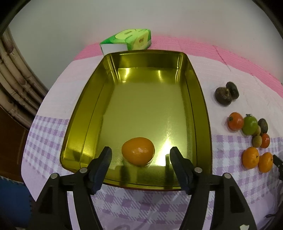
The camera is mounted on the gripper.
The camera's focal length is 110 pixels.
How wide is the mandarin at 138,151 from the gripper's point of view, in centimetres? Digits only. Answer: 3.8
